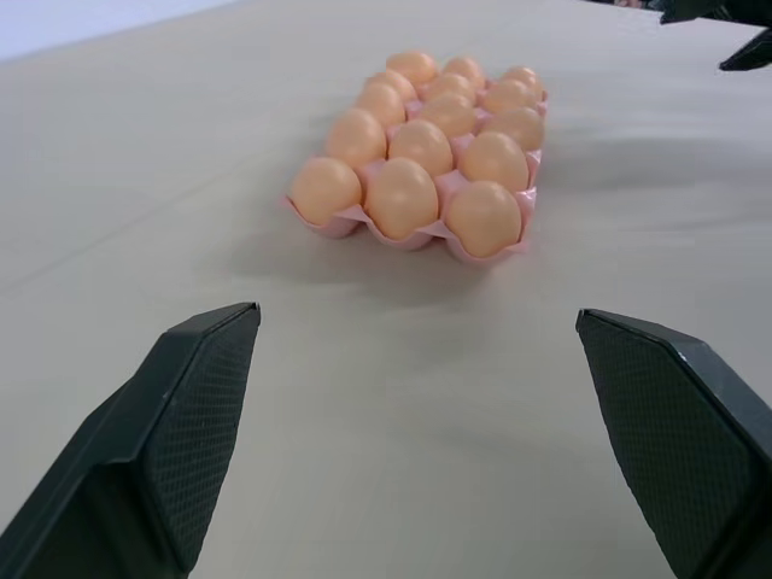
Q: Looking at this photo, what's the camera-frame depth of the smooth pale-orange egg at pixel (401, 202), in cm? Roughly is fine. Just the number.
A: 24
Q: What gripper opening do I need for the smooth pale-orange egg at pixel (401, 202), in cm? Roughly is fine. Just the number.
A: 4
